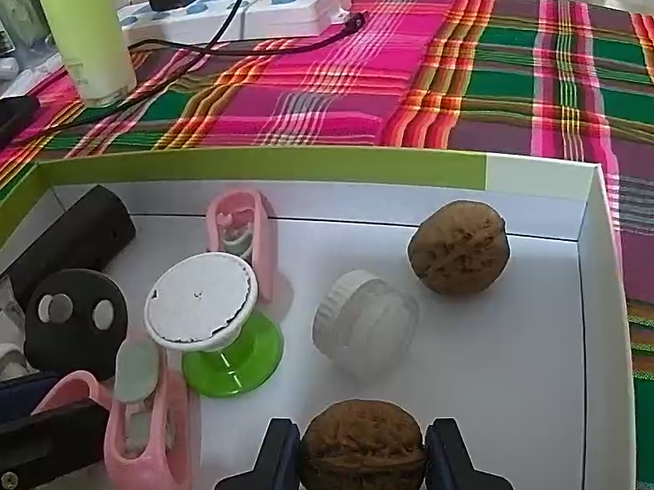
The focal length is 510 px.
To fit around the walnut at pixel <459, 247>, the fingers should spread 3.1 centimeters.
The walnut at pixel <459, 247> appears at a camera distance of 14.6 centimeters.
